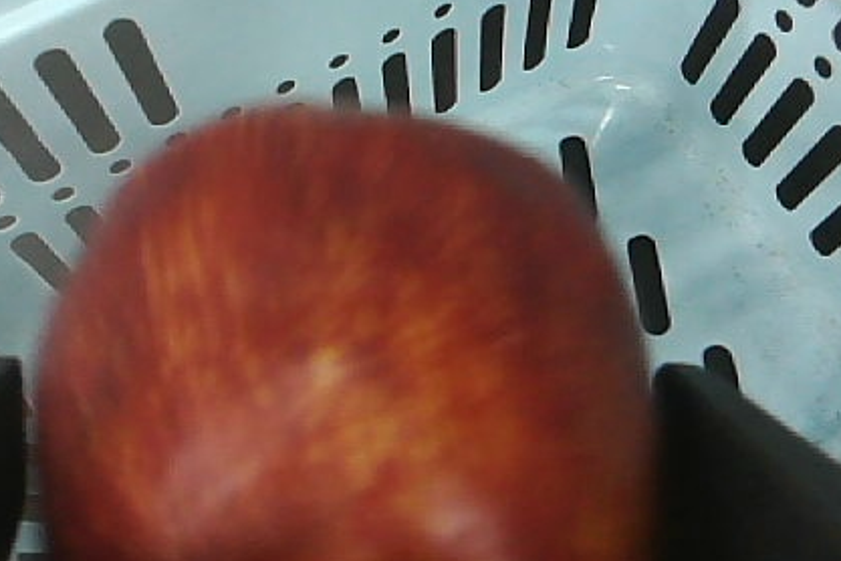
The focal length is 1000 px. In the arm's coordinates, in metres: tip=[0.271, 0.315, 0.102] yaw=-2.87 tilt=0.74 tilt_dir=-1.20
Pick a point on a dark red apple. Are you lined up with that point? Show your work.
Dark red apple: at (345, 416)
Where the gripper would land if lowered vertically: (350, 433)
Offset right in the picture: about 0.002 m
Offset up in the picture: about -0.001 m
Picture right, in the arm's axes = (cos(yaw), sin(yaw)) = (cos(-2.87), sin(-2.87)) = (-0.963, -0.268)
Picture up, in the arm's axes = (-sin(yaw), cos(yaw)) = (0.268, -0.963)
Move = offset right * picture right + offset up * picture up = 0.002 * (-0.963, -0.268) + (-0.001) * (0.268, -0.963) = (-0.002, 0.000) m
Target = tip + move = (0.271, 0.315) + (-0.002, 0.000) = (0.269, 0.315) m
Distance to move = sqrt((-0.002)^2 + 0.000^2) = 0.002 m
Lined up (within 0.02 m)? 0.002 < 0.02, so yes
